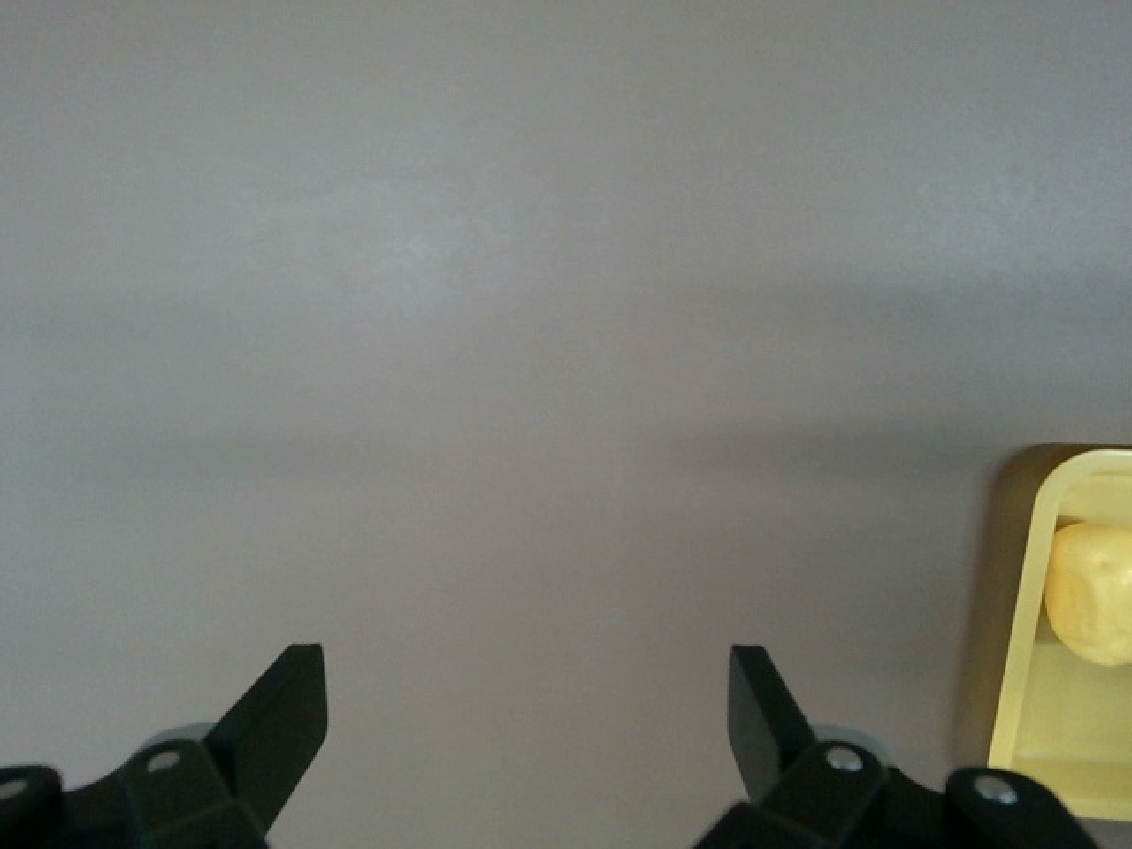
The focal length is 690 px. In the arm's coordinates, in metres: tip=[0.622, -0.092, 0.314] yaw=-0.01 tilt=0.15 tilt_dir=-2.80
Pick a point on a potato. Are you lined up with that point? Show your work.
Potato: at (1092, 593)
Spot straight below the gripper: (619, 463)
Offset right in the picture ≈ 0.282 m
Offset up in the picture ≈ -0.071 m
Picture right, in the arm's axes = (cos(yaw), sin(yaw)) = (cos(-0.01), sin(-0.01)) = (1.000, -0.010)
Picture up, in the arm's axes = (-sin(yaw), cos(yaw)) = (0.010, 1.000)
Move = offset right * picture right + offset up * picture up = 0.282 * (1.000, -0.010) + (-0.071) * (0.010, 1.000) = (0.281, -0.074) m
Goal = tip + move = (0.622, -0.092) + (0.281, -0.074) = (0.903, -0.166) m
Distance to move = sqrt(0.281^2 + (-0.074)^2) = 0.291 m
Lined up (within 0.02 m)? 0.291 >= 0.02, so no
